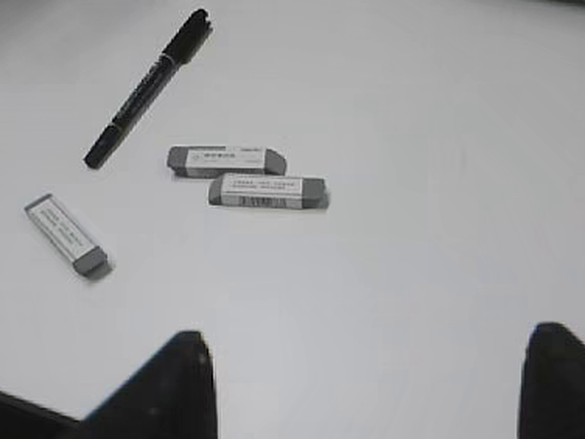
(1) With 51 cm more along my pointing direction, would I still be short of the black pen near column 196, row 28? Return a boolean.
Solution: false
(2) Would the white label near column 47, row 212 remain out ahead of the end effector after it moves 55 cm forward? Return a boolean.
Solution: false
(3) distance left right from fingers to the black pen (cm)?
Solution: 10.5 cm left
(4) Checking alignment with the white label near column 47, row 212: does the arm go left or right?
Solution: left
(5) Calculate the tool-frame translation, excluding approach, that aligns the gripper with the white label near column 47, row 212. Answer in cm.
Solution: 16.6 cm left and 8.5 cm down
